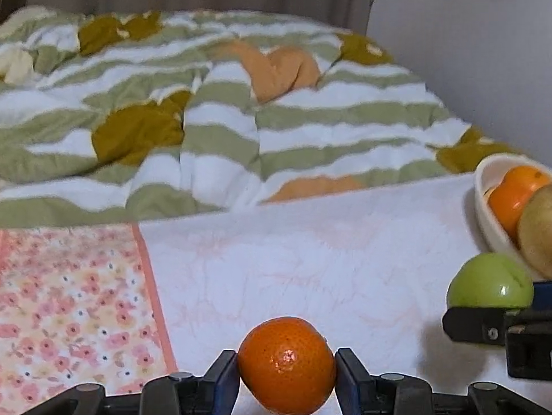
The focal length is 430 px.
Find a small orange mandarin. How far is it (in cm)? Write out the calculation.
Pixel: (285, 366)
Opposite edges: (257, 325), (319, 408)
Apparent size = √((319 - 257)² + (408 - 325)²) = 104 px
True size ≈ 3.5 cm
Distance from the camera = focal length · true size / apparent size = 430 · 3.5 / 104 = 14.5 cm
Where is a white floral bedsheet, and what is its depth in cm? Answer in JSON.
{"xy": [317, 253], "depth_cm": 30.0}
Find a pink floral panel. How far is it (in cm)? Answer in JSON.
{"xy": [21, 316], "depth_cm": 22.1}
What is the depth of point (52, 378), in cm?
20.3
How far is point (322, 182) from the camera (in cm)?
59.5
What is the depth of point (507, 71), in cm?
87.7
